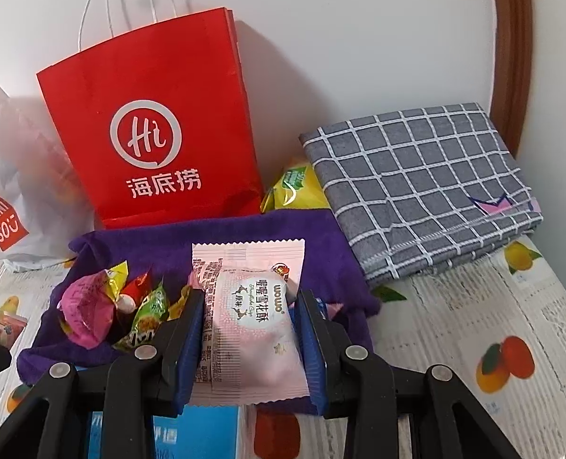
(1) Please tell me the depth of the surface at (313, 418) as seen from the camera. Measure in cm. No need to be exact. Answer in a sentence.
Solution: The surface at (313, 418) has a depth from the camera of 19 cm.
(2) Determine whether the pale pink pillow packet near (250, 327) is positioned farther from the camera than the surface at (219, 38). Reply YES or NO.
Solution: NO
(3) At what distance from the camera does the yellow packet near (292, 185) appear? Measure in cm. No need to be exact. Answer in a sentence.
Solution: Seen from the camera, the yellow packet near (292, 185) lies at a depth of 36 cm.
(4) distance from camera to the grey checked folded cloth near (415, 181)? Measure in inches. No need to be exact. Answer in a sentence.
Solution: Seen from the camera, the grey checked folded cloth near (415, 181) lies at a depth of 14 in.
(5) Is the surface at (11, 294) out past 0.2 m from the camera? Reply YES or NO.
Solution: YES
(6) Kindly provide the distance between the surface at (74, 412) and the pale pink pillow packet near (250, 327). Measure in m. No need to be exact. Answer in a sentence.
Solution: Going straight from the surface at (74, 412) to the pale pink pillow packet near (250, 327) covers 0.06 m.
